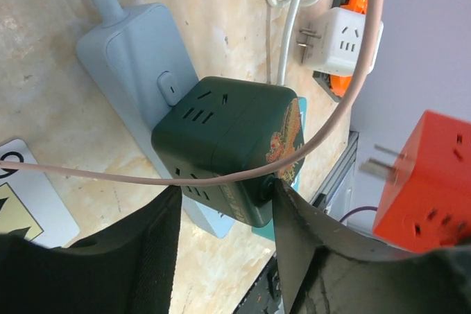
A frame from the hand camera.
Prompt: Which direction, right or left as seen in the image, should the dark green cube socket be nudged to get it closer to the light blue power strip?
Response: Left

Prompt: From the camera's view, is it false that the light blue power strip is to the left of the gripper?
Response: No

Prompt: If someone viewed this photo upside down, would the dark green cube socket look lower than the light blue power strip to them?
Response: No

